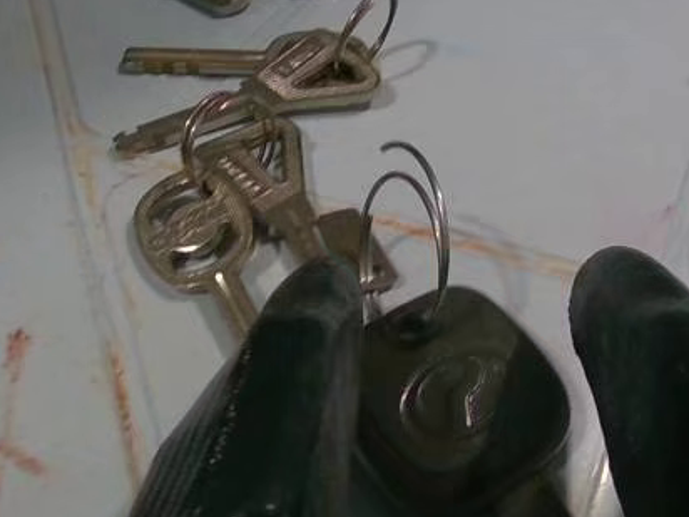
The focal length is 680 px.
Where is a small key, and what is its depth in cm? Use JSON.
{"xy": [194, 233], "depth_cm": 12.4}
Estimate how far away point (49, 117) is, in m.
0.149
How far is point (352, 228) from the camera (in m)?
0.129
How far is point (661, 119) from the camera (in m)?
0.161
